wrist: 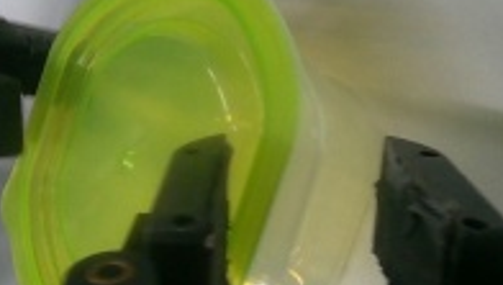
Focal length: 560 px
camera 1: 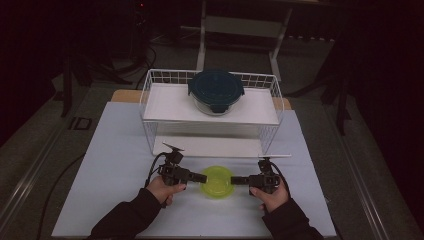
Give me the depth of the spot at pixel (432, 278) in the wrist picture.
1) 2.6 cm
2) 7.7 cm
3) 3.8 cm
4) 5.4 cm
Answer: 2) 7.7 cm
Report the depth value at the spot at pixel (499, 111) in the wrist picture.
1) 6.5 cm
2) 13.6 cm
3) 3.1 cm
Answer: 2) 13.6 cm
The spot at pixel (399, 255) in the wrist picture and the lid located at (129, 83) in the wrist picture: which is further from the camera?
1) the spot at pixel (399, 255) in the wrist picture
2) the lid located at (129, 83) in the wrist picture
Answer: 2) the lid located at (129, 83) in the wrist picture
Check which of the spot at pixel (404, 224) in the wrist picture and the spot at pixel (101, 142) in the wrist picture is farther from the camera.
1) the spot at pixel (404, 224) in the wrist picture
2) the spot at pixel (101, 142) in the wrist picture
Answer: 2) the spot at pixel (101, 142) in the wrist picture
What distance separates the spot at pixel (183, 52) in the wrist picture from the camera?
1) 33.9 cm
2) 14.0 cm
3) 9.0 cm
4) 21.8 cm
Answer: 2) 14.0 cm
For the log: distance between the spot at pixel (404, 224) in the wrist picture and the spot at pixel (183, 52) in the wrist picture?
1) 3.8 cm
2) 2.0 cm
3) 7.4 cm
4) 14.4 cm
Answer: 3) 7.4 cm
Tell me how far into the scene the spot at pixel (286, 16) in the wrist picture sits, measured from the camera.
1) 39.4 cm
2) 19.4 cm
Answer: 2) 19.4 cm
